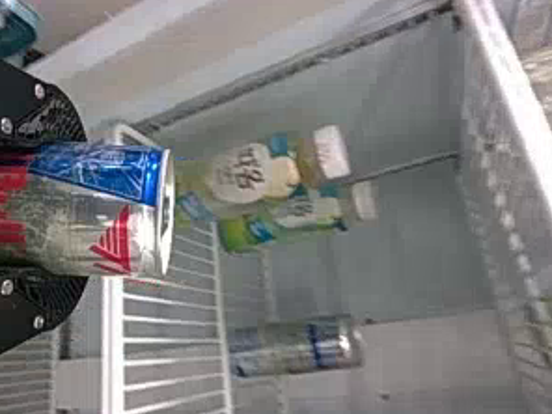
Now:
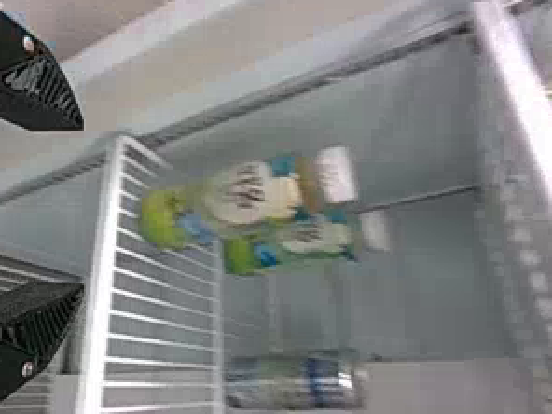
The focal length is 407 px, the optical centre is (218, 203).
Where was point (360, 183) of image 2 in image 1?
[350, 157]
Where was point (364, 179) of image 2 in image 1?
[353, 153]
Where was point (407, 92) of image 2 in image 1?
[392, 68]
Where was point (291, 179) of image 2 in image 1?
[289, 159]
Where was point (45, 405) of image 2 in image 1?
[49, 390]
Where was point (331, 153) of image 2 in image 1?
[324, 132]
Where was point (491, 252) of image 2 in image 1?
[471, 215]
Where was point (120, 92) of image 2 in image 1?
[115, 81]
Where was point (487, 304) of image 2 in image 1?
[469, 264]
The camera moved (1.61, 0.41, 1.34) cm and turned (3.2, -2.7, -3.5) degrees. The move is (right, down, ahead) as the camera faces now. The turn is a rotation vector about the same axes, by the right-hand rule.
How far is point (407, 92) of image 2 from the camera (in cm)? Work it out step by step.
In image 1: (392, 68)
Lens distortion: small
Without the rotation = (392, 68) rotated by (-3.2, 2.7, 3.5) degrees = (419, 102)
Shift in x = 419 - 407 = 12 px
Pixels from centre = 419 - 218 = 201 px
Depth = (focal length · move right - pixels from centre · move ahead) / shift = (407 · 1.61 - 201 · 1.34) / 12 = (655.27 - 269.34) / 12 = 385.93 / 12 = 32.2 cm
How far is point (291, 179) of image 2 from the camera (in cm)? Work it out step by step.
In image 1: (289, 159)
Lens distortion: small
Without the rotation = (289, 159) rotated by (-3.2, 2.7, 3.5) degrees = (310, 187)
Shift in x = 310 - 291 = 19 px
Pixels from centre = 310 - 218 = 92 px
Depth = (focal length · move right - pixels from centre · move ahead) / shift = (407 · 1.61 - 92 · 1.34) / 19 = (655.27 - 123.28) / 19 = 531.99 / 19 = 28.0 cm
